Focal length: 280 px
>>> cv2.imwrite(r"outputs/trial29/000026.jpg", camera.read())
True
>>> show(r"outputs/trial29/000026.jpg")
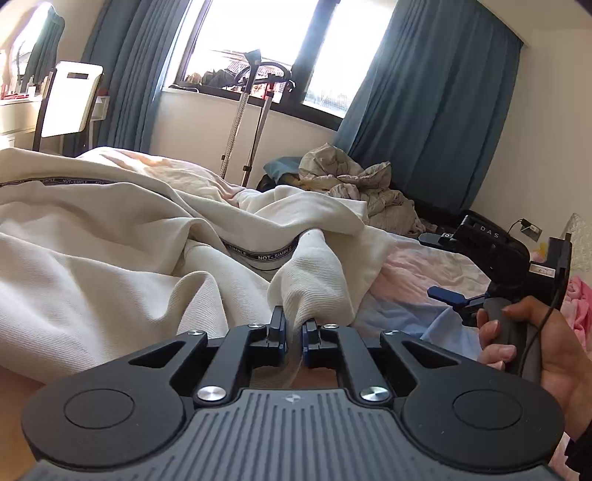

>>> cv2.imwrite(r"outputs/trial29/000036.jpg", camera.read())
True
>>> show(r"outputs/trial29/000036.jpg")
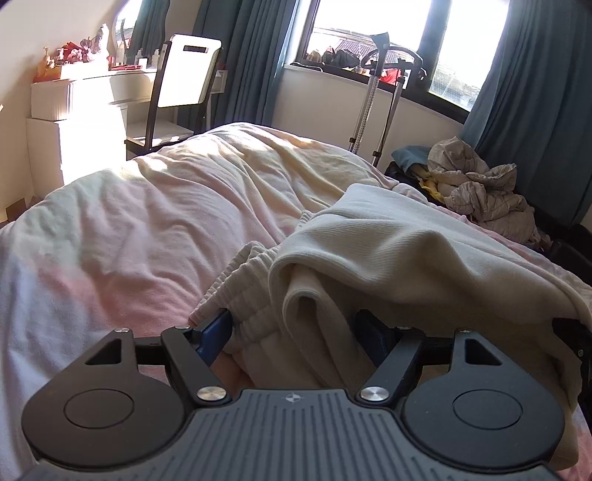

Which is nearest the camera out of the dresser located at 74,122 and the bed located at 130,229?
bed
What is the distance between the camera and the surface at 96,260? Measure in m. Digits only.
0.197
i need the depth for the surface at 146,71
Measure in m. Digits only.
0.878
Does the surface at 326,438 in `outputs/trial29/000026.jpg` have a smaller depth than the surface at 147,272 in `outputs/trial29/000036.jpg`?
Yep
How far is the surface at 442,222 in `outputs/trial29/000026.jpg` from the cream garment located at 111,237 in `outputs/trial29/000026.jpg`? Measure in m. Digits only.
2.127
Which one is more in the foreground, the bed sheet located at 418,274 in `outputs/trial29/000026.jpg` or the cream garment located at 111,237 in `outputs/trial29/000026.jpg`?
cream garment
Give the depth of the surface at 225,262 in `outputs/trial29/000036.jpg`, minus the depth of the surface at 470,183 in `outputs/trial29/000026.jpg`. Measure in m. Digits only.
-1.577
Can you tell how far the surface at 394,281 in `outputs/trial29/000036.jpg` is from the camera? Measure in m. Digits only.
0.111
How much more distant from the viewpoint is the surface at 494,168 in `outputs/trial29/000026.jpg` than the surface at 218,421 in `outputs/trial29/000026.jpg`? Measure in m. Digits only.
1.624
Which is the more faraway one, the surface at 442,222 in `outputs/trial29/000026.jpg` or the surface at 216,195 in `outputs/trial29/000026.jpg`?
surface at 442,222 in `outputs/trial29/000026.jpg`
